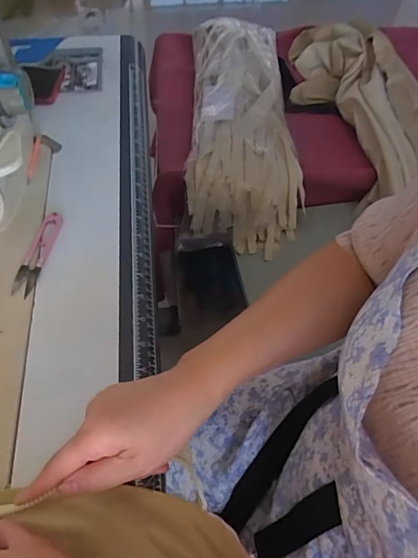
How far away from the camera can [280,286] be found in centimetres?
37.6

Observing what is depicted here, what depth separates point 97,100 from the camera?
58.2 centimetres

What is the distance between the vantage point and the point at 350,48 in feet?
3.010

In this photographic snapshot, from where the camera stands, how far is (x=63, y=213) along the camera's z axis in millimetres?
466

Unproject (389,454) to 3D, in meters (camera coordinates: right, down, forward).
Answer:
(0.105, 0.102, 0.248)

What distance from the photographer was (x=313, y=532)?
15.05 inches

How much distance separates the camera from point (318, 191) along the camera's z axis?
821 millimetres

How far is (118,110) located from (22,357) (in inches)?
14.52

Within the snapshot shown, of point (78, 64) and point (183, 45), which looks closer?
point (78, 64)

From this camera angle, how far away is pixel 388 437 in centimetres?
24.9

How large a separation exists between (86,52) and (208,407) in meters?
0.571

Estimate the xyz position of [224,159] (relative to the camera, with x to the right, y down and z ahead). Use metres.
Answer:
(0.028, -0.208, 0.740)

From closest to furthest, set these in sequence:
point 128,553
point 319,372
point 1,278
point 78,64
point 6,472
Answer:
point 128,553 < point 6,472 < point 1,278 < point 319,372 < point 78,64

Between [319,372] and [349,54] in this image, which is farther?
[349,54]

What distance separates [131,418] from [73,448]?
42 millimetres

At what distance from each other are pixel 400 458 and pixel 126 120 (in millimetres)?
510

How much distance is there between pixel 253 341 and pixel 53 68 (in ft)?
1.698

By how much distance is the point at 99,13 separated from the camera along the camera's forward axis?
1.860 m

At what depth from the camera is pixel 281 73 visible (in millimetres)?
918

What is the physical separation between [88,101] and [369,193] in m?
0.539

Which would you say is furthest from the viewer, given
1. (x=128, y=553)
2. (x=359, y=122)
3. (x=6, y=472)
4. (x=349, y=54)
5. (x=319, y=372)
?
(x=349, y=54)

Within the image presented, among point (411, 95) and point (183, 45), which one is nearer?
point (411, 95)

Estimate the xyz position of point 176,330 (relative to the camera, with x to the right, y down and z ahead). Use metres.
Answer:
(-0.090, 0.142, 1.169)
